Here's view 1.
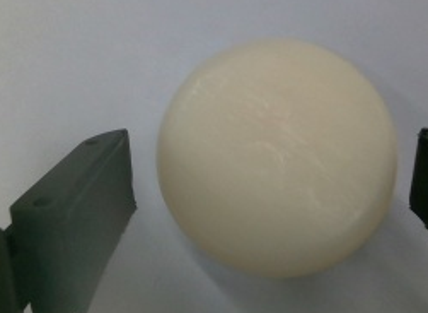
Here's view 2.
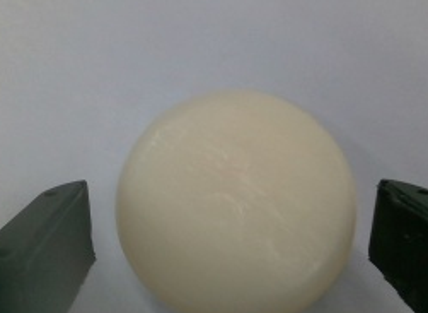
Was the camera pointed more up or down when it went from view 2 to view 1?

down

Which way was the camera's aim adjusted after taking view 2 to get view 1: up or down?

down

